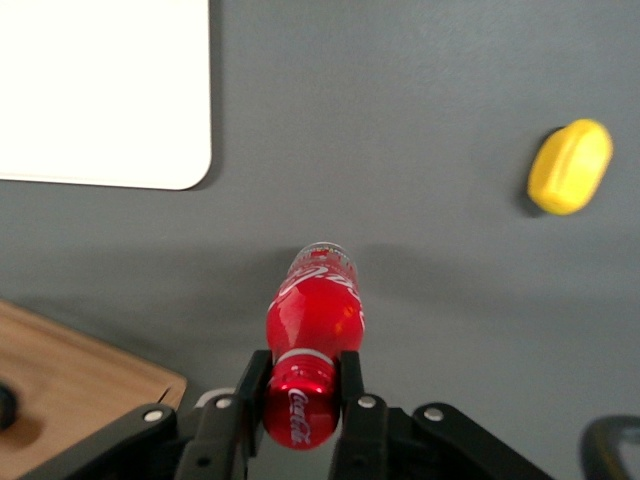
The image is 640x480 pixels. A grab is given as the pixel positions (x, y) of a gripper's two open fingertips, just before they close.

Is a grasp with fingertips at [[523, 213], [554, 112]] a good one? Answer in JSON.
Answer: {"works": false, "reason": "slips"}

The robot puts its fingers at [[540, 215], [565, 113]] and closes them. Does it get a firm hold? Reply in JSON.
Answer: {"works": true}

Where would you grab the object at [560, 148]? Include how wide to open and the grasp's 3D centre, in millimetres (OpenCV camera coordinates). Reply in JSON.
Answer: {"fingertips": [[517, 158], [602, 176]], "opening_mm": 79, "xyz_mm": [209, -65, 340]}

